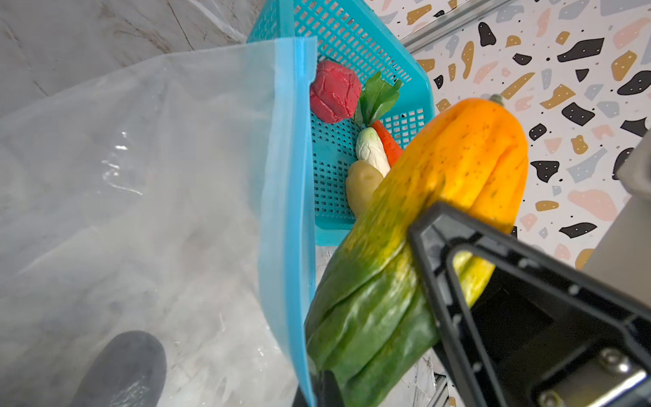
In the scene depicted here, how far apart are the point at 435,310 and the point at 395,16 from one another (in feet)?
2.13

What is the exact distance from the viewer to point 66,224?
19.0 centimetres

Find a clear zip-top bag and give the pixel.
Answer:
(108, 177)

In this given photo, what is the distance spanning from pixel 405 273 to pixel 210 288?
21.9 cm

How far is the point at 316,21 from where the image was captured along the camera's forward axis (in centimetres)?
35.0

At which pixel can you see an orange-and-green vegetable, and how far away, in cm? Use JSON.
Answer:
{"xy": [421, 203], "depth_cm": 9.6}

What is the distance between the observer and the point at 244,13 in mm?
350

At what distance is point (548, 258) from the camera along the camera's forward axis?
8.9 cm

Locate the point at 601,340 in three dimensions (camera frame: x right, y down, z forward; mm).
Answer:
(84, 40, 90)

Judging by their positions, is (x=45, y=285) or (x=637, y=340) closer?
(x=637, y=340)

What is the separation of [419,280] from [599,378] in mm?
57

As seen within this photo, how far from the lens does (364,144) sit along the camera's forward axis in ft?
1.54

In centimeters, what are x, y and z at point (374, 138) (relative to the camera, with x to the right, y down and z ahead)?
(7.6, -9.4, 47.2)

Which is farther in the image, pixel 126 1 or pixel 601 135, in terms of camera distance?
pixel 601 135

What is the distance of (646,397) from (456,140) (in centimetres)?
8.9

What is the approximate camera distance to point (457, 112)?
0.10 meters

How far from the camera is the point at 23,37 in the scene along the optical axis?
0.630 feet

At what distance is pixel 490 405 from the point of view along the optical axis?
9.1 cm

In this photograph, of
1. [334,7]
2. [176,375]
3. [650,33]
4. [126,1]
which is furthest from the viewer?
[650,33]
